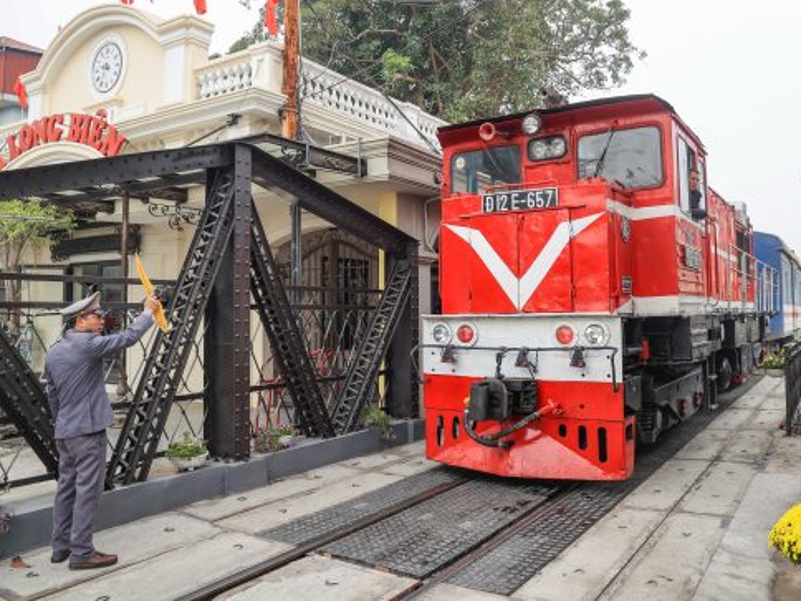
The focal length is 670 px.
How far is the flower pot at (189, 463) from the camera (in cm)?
600.0
